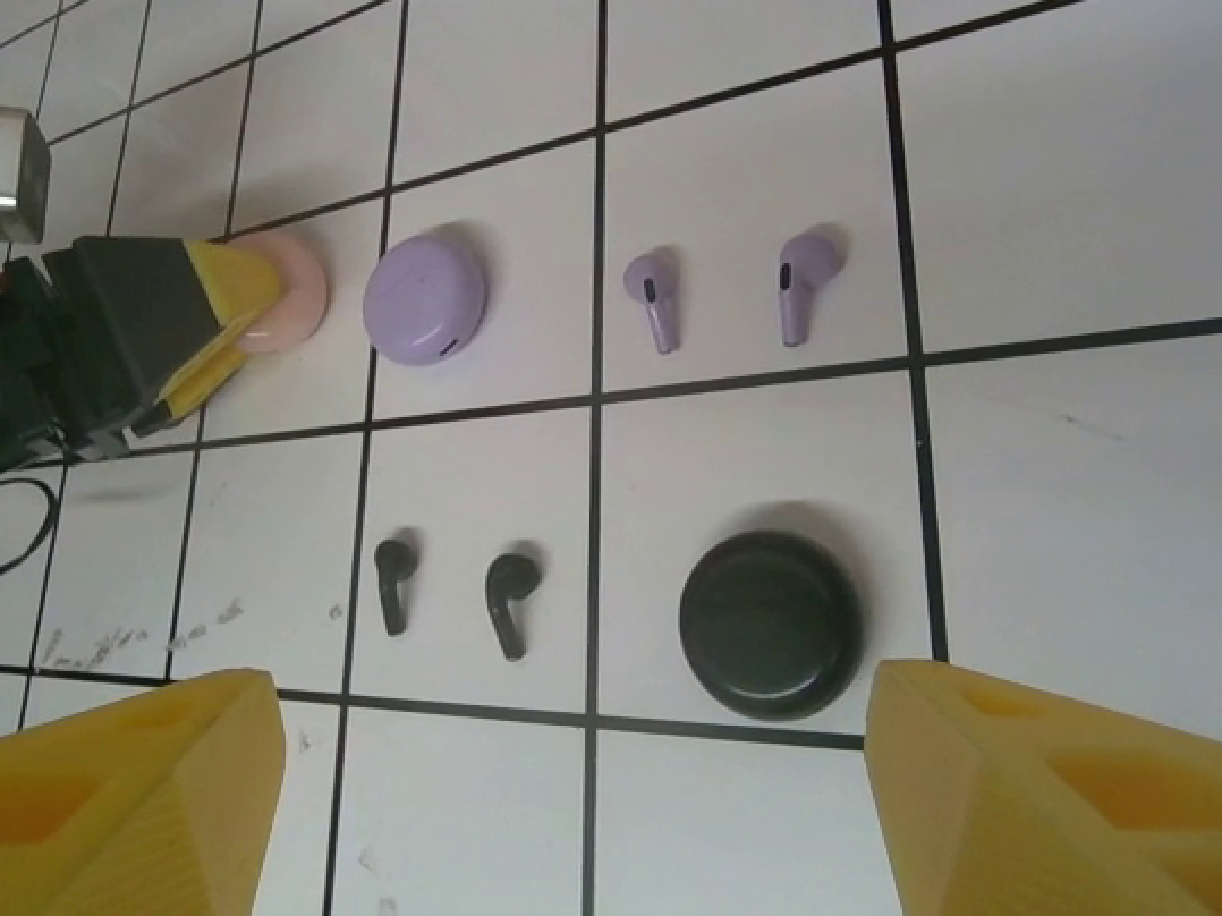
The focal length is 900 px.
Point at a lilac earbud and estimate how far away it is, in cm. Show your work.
Pixel: (651, 282)
Endpoints: (638, 257), (676, 331)
Apparent span = √((676 − 638)² + (331 − 257)²) = 83 px
Real span ≈ 2.7 cm
Distance = focal length × real span ÷ apparent span = 900 × 2.7 ÷ 83 = 29.3 cm
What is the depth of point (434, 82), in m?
0.375
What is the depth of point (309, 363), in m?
0.371
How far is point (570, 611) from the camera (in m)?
0.282
